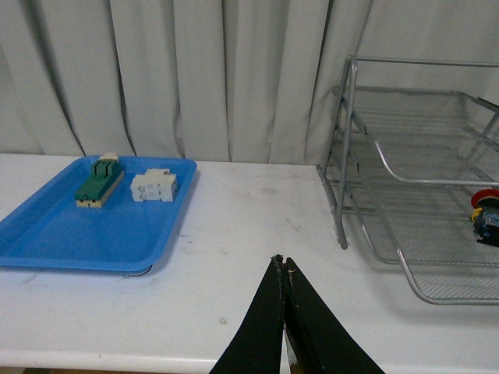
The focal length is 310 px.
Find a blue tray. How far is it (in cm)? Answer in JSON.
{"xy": [49, 233], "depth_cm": 50.4}
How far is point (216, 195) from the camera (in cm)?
61.7
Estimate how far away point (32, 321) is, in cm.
36.6
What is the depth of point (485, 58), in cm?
58.4
